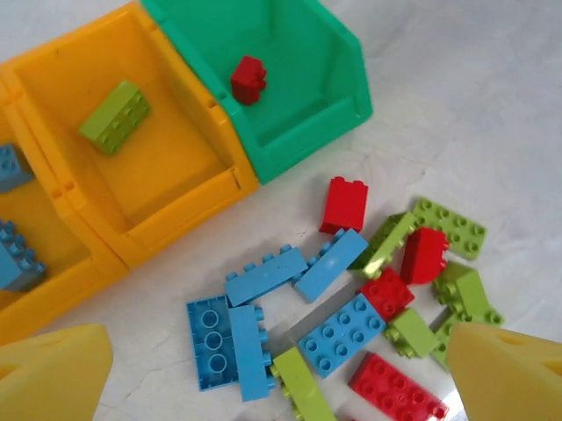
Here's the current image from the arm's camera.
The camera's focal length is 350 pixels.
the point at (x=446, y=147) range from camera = 33 centimeters
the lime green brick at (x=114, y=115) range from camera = 30 centimeters
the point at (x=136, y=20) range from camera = 28 centimeters
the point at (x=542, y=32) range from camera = 38 centimeters
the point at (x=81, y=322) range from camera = 28 centimeters
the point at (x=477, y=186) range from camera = 32 centimeters
